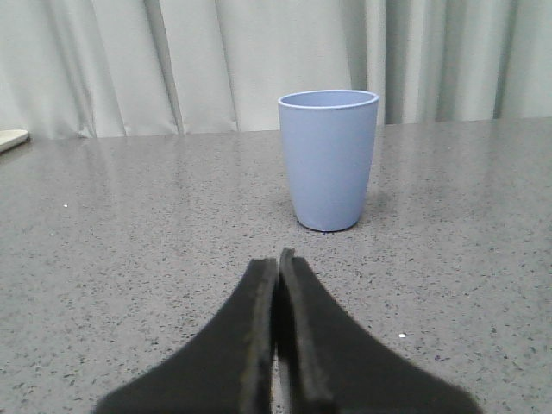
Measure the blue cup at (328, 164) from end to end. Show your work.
Real size ≈ 12.1 cm
Edges: (328, 90), (328, 230)
Apparent size = 230 - 90 = 140 px
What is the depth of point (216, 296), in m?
0.273
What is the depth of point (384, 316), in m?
0.249
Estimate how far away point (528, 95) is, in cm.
66.0
